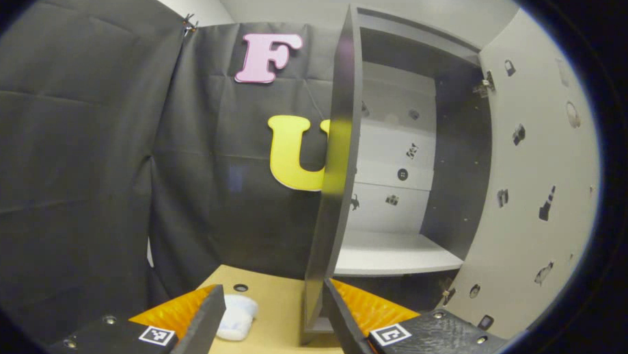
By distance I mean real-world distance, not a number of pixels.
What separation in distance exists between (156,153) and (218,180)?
321 mm

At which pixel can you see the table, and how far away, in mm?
(281, 337), 482 mm

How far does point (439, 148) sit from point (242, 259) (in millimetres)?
928

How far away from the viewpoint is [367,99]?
670mm

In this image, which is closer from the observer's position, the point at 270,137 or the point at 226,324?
the point at 226,324

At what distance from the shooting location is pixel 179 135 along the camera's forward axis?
2.489 ft

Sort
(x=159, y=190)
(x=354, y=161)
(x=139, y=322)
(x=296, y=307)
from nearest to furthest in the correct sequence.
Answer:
(x=139, y=322), (x=354, y=161), (x=296, y=307), (x=159, y=190)

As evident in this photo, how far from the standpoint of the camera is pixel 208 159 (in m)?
0.810

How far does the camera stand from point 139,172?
26.56 inches

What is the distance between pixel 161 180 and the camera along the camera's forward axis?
77.0cm

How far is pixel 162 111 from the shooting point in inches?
29.62

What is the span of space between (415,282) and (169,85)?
135.1 centimetres

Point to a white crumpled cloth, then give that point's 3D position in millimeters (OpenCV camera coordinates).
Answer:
[238, 316], at (-180, 426, 445)

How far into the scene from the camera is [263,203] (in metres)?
0.832

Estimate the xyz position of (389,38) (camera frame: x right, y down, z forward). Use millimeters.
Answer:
(204, -376, 409)

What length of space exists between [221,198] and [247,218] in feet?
0.465

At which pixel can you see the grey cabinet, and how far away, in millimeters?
(392,255), 495 millimeters

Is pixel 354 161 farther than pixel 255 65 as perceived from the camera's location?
No

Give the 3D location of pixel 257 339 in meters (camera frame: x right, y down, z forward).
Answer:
(-0.133, 0.537, 0.453)

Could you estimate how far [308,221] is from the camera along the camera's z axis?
845mm
